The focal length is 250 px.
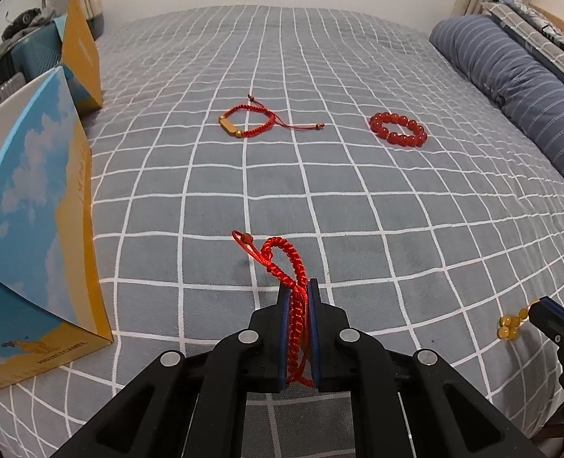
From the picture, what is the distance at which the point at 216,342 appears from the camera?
132mm

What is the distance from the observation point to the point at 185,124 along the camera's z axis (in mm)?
252

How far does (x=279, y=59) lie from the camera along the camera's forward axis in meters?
0.424

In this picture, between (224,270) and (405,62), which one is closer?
(224,270)

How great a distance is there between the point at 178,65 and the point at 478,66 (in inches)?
34.92

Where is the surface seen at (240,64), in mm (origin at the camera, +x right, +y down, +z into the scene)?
(-83, -313, 398)

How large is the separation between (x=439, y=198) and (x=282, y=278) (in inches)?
6.99

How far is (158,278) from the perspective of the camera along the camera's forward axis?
5.87 inches

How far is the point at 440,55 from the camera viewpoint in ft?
2.153

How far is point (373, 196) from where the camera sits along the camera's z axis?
7.77 inches

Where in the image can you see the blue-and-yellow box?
[35,223]

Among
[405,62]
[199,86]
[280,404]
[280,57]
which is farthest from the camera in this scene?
[405,62]

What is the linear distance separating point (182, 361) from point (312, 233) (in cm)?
13.1

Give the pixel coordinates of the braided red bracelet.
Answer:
[295, 288]

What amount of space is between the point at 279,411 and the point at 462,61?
1.061m

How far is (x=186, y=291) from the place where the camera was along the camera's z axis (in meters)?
0.147

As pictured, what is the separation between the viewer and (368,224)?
0.182 m

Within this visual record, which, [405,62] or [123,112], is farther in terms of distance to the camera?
[405,62]

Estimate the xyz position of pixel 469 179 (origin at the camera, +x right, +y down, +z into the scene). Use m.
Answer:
(0.219, -0.059, 0.230)
